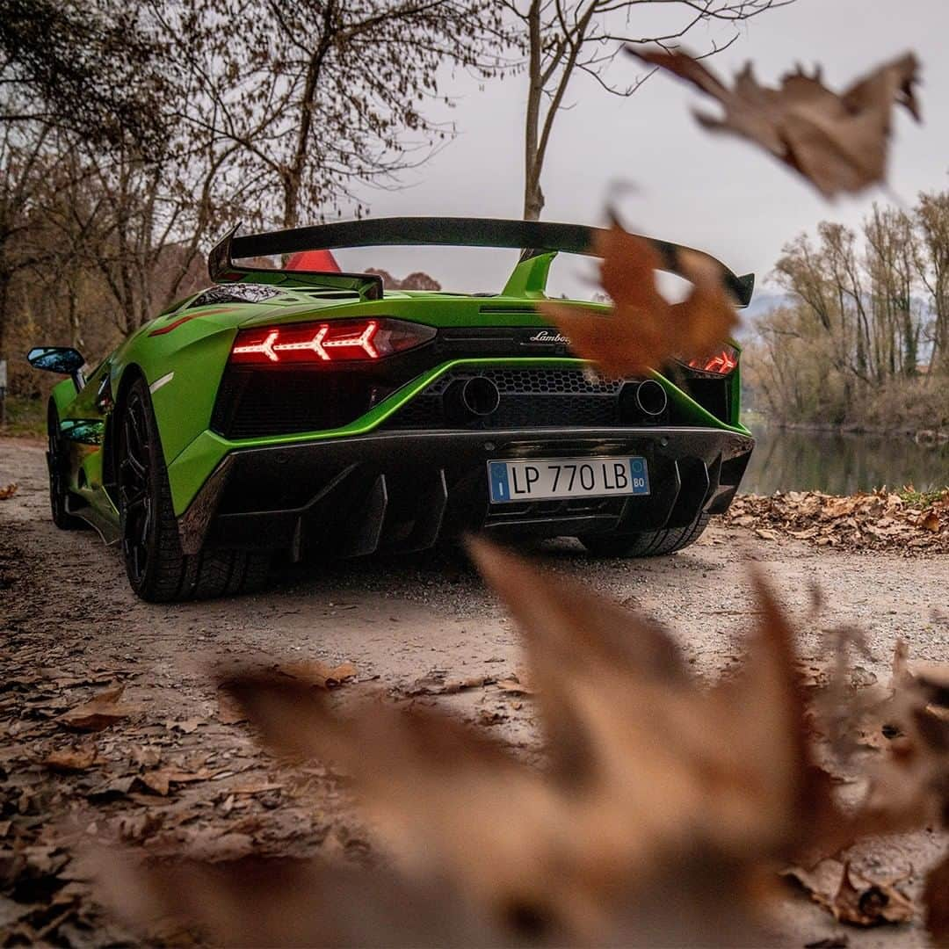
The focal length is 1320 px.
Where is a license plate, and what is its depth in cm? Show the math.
Pixel: (566, 477)
Opposite edges: (488, 481), (648, 474)
Apparent span = sqrt((648 - 488)^2 + (481 - 474)^2) = 160 px
Physical span: about 51.9 cm
Depth = focal length * physical span / apparent span = 1320 * 51.9 / 160 = 428.2 cm
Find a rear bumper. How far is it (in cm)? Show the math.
Pixel: (444, 488)
Opposite edges: (188, 508), (743, 470)
Apparent span = sqrt((743 - 188)^2 + (508 - 470)^2) = 556 px
Physical span: about 174.1 cm
Depth = focal length * physical span / apparent span = 1320 * 174.1 / 556 = 413.3 cm
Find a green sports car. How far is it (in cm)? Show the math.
Pixel: (376, 416)
Opposite edges: (51, 428), (735, 405)
Apparent span = sqrt((735 - 51)^2 + (428 - 405)^2) = 684 px
Physical span: about 215.4 cm
Depth = focal length * physical span / apparent span = 1320 * 215.4 / 684 = 415.7 cm
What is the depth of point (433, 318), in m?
4.130
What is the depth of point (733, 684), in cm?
192.6
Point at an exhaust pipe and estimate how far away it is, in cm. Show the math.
Pixel: (471, 399)
Opposite edges: (444, 407), (498, 391)
Apparent span = sqrt((498 - 444)^2 + (407 - 391)^2) = 56 px
Physical span: about 17.6 cm
Depth = focal length * physical span / apparent span = 1320 * 17.6 / 56 = 414.9 cm
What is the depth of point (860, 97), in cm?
190.5
